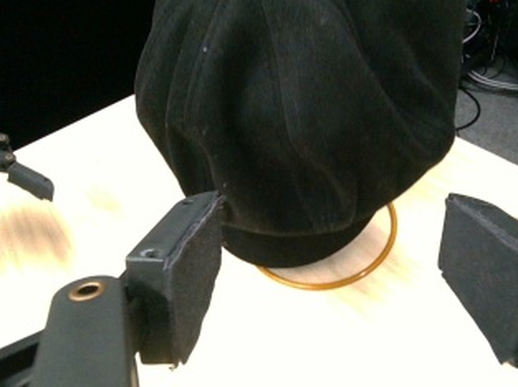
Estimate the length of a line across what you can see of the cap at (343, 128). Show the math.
Real span: about 18.6 cm
Endpoints: (144, 128), (452, 128)
Span in pixels = 452 - 144 = 308 px
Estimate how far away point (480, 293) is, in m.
0.083
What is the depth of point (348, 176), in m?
0.191
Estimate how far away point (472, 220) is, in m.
0.086
